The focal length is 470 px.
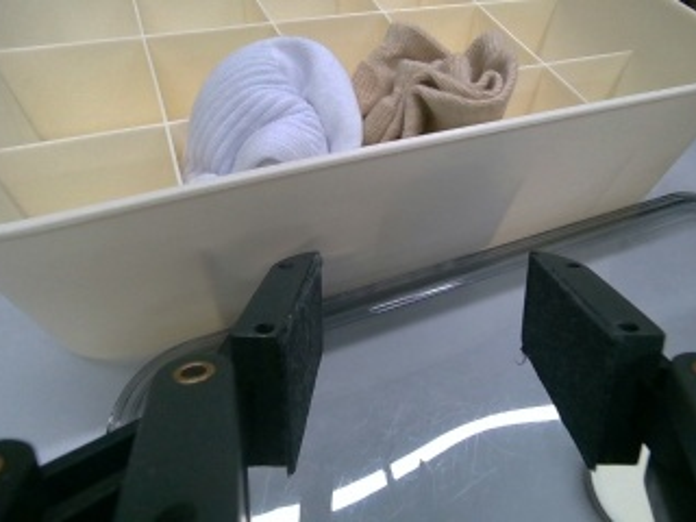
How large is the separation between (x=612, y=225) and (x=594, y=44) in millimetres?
108

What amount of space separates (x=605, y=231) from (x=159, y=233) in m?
0.196

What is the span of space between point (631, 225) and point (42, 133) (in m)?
0.280

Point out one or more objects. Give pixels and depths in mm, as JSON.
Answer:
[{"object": "tray", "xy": [675, 283], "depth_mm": 203}, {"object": "white sock", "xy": [275, 107], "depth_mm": 159}, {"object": "box", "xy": [351, 218], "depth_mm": 149}, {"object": "tan sock", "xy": [438, 75], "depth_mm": 150}]

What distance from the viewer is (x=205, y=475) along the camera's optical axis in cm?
5.3

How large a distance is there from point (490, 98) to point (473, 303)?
8.3 cm

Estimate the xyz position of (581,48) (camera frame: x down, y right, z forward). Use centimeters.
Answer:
(-12.1, 13.4, 26.1)

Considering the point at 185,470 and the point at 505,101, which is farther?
the point at 505,101

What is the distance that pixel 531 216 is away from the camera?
0.195 m

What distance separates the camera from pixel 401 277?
0.190 m

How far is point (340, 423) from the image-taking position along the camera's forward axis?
0.521ft

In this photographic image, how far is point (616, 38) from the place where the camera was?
0.240m

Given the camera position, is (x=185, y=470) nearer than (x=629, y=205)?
Yes

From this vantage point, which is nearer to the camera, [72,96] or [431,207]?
[431,207]

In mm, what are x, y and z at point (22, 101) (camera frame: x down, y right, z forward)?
(-68, -138, 208)

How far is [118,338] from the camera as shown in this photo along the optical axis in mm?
155

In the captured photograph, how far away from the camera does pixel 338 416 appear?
160 millimetres

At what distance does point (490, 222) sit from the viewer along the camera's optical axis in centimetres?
18.5
